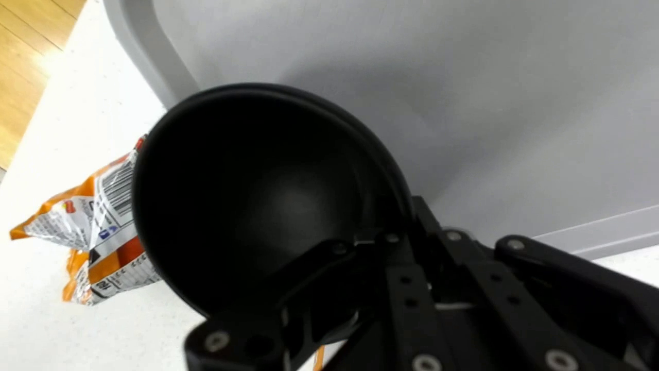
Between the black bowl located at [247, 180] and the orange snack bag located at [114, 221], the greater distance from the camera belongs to the orange snack bag.
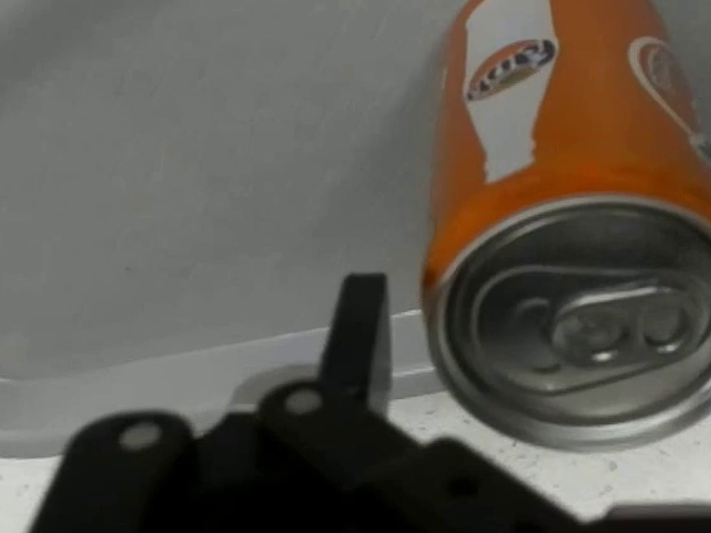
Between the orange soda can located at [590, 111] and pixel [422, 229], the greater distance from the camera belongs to pixel [422, 229].
